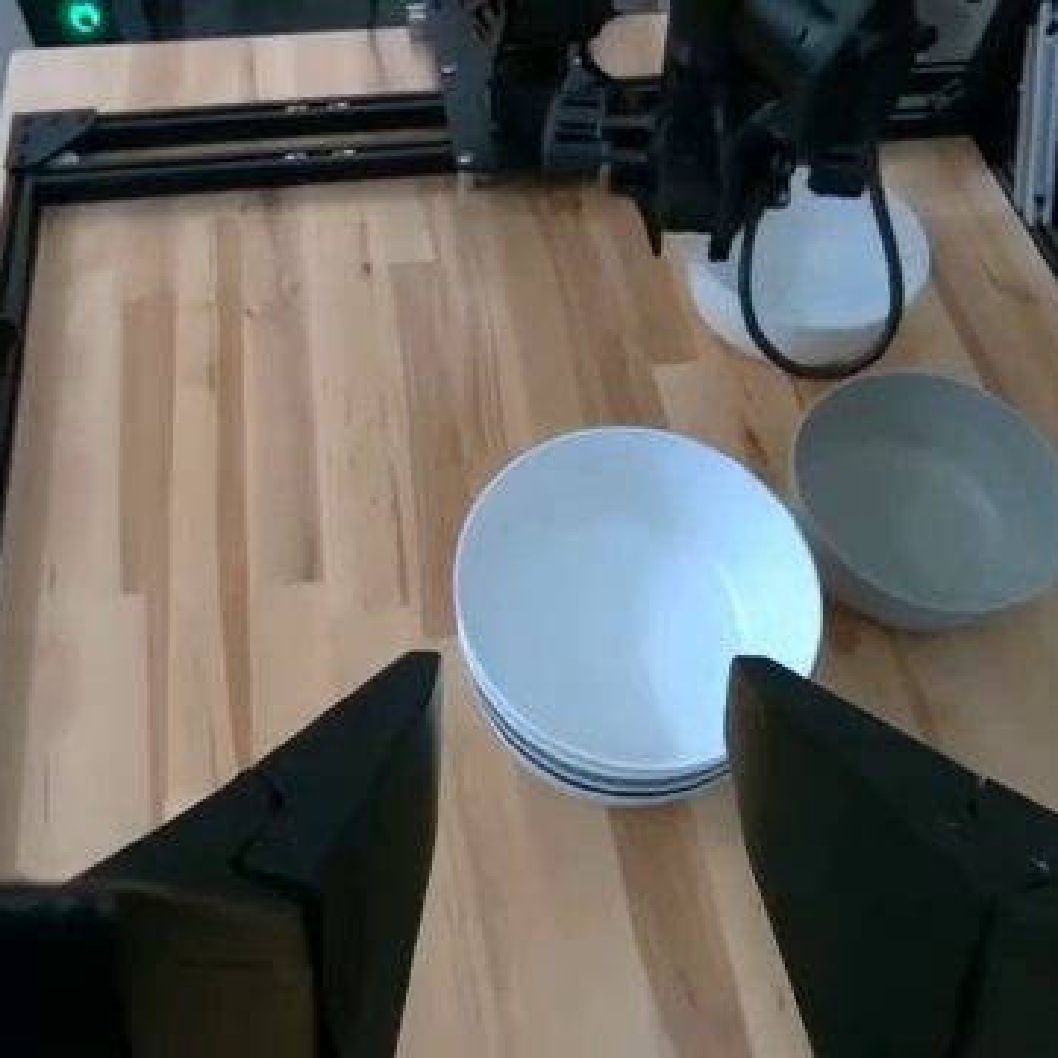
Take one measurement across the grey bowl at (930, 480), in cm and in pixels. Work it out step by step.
Real size ≈ 15.3 cm
Edge pixels: (893, 373), (975, 618)
Size in pixels = √((975 − 893)² + (618 − 373)²) = 258 px
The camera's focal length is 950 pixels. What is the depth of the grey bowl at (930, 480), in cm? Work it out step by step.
Depth = focal length × real size / size in pixels = 950 × 15.3 / 258 = 56.3 cm
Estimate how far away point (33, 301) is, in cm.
64.8
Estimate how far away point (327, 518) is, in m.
0.571
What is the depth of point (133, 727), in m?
0.504
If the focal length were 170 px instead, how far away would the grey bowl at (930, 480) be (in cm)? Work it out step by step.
Depth = focal length × real size / size in pixels = 170 × 15.3 / 258 = 10.1 cm
